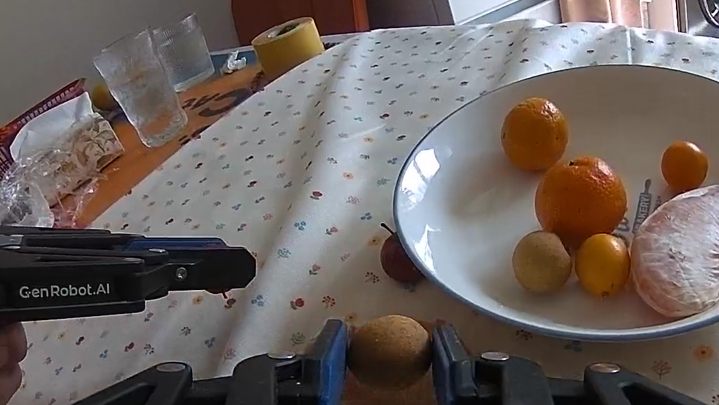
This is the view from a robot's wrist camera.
Q1. Reading this image like a line of Arabic text, which would you reach first, the small brown fruit at column 391, row 349 or the peeled pomelo wedge?
A1. The peeled pomelo wedge

Q2. To get rid of the peeled pomelo wedge with a single half-width crop, which side should I cut away, right or left?
A2. Right

Q3. Which side of the small brown fruit at column 391, row 349 is the small tan fruit at column 543, row 263 not on, left or right?
A3. Left

Q4. Is more or less of the small tan fruit at column 543, row 263 found on the photo's left half than on its right half?
A4. Less

Q5. Assuming they are the same real size, which would fill less of this camera's frame, the small brown fruit at column 391, row 349 or the peeled pomelo wedge?
A5. The peeled pomelo wedge

